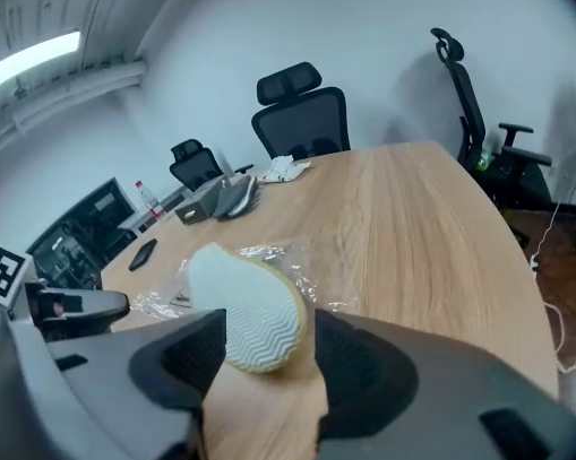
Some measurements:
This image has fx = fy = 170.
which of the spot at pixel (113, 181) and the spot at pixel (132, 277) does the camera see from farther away spot at pixel (113, 181)
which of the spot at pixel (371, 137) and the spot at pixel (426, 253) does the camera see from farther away spot at pixel (371, 137)
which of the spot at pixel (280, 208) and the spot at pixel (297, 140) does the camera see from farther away spot at pixel (297, 140)
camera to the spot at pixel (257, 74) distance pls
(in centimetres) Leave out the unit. 113.1
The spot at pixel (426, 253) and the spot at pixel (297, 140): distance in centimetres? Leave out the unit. 91.7
